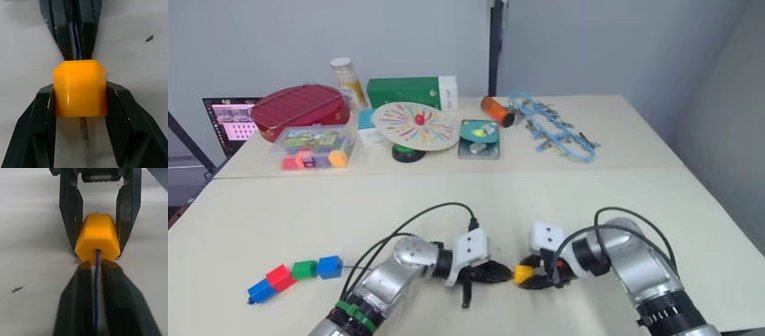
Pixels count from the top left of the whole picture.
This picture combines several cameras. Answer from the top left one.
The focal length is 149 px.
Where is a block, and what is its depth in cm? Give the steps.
Pixel: (79, 87)
Edges: (79, 60), (81, 116)
Apparent size = √((81 - 79)² + (116 - 60)²) = 56 px
Physical size ≈ 3.0 cm
Distance from the camera = focal length · physical size / apparent size = 149 · 3.0 / 56 = 8.0 cm
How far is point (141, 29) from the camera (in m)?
0.11
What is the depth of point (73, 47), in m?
0.10
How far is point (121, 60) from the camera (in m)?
0.10
